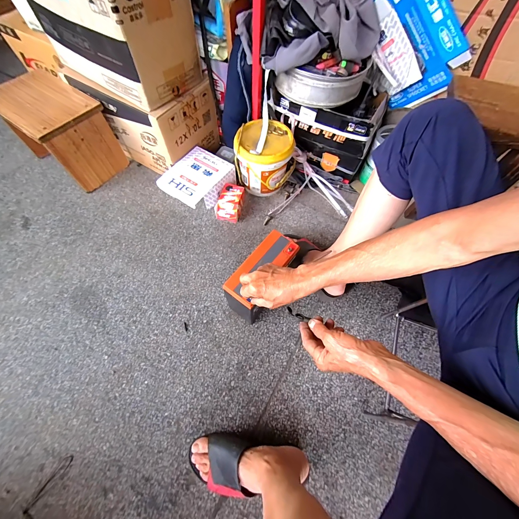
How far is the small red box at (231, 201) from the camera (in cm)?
77.5
